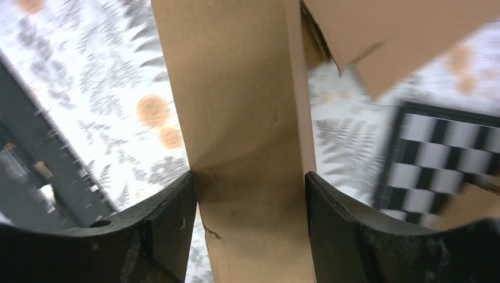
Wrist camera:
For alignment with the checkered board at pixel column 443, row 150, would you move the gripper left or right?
right
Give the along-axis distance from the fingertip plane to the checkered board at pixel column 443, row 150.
14.4 centimeters
